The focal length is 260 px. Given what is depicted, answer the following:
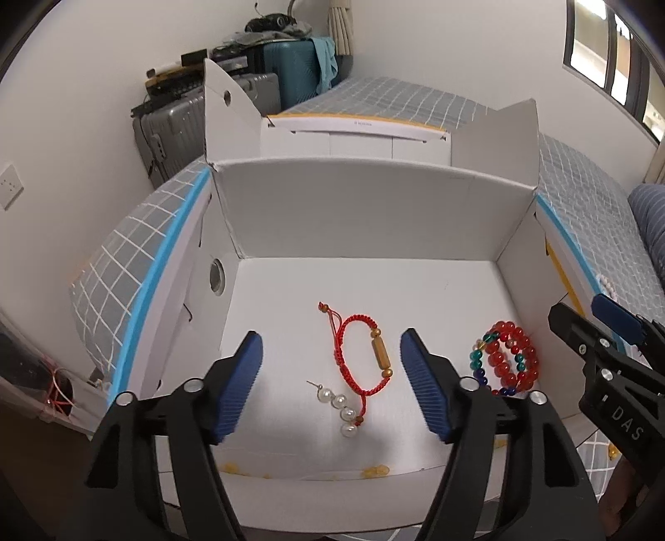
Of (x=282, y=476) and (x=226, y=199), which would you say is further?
(x=226, y=199)

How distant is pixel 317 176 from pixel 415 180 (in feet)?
0.281

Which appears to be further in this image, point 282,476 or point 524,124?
point 524,124

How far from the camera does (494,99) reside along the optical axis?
744mm

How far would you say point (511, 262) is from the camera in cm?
25.5

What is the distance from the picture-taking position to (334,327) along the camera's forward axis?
229mm

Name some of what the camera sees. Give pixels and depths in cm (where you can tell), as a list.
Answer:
- pearl earring (336,405): 18.5 cm
- red bead bracelet (513,360)
- multicoloured bead bracelet (478,366)
- open white box (374,215): 23.6 cm
- red cord bracelet (359,354)
- striped pillow (648,234)

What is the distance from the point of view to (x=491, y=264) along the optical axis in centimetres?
28.3

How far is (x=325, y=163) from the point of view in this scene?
0.635 feet

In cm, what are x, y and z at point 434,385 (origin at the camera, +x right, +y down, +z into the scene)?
(3.5, 3.8, 7.5)

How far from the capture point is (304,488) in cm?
14.4

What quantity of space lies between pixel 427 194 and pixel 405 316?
0.117m

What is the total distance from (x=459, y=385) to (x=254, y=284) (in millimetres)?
223

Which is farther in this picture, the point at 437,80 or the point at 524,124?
the point at 437,80

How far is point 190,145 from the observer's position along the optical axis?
50.9cm

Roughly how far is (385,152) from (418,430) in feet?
1.324

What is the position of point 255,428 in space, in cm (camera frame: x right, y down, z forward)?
(-6.0, 12.4, 17.2)

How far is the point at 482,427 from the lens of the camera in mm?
53
